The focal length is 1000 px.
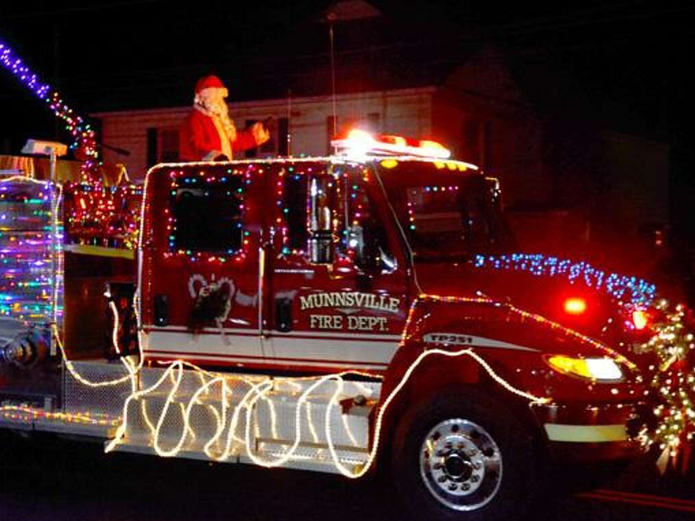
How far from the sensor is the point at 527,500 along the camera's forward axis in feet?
20.8

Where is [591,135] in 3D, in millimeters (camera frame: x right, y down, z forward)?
(6862, -3518, 28284)

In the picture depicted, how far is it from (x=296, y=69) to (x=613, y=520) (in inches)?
694

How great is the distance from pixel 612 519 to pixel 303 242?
9.81 feet

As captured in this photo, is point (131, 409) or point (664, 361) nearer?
point (664, 361)

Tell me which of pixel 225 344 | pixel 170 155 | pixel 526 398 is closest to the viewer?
pixel 526 398

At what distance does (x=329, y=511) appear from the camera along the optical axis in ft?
24.4

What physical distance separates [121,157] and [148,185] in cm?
1740

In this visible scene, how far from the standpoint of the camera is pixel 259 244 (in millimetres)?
7510

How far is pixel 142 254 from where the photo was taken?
793cm

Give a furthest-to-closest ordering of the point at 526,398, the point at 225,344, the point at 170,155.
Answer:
the point at 170,155
the point at 225,344
the point at 526,398

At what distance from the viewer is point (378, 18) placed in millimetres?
23603

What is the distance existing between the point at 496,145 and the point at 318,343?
18.2m

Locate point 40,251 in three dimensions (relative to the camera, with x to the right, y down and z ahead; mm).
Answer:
(-2609, -78, 8439)

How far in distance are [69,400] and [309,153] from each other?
46.4 feet

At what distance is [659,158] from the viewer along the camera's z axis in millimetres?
32204

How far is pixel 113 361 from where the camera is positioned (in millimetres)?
8221

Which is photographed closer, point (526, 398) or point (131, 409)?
point (526, 398)

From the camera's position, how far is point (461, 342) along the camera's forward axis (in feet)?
21.8

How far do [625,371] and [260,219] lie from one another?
286 centimetres

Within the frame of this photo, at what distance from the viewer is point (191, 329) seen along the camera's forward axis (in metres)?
7.74

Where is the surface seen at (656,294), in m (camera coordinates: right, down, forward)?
(2.12, 0.23, 6.93)

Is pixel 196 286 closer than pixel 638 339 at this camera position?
No
